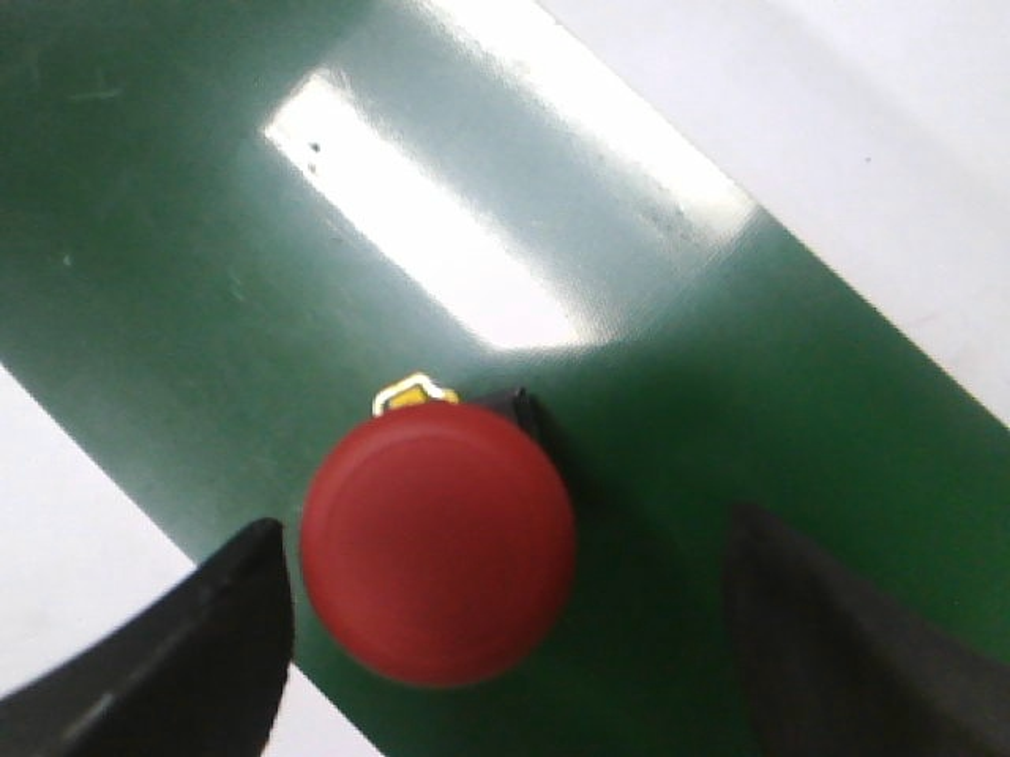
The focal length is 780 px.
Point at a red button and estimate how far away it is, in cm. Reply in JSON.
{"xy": [439, 524], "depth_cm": 9.4}
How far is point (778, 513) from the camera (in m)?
0.172
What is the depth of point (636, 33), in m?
0.249
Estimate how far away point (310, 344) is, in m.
0.180
